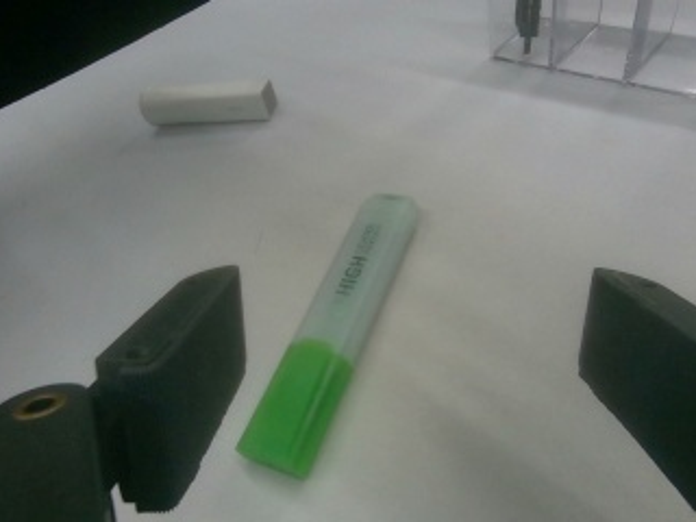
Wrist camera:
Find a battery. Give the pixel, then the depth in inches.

I can't find the battery in this picture.

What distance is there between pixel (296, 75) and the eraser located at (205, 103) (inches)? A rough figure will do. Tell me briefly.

About 3 inches, straight-line.

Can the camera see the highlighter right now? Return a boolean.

true

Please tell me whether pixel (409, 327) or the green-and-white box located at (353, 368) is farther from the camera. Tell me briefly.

The camera can't see the green-and-white box from here.

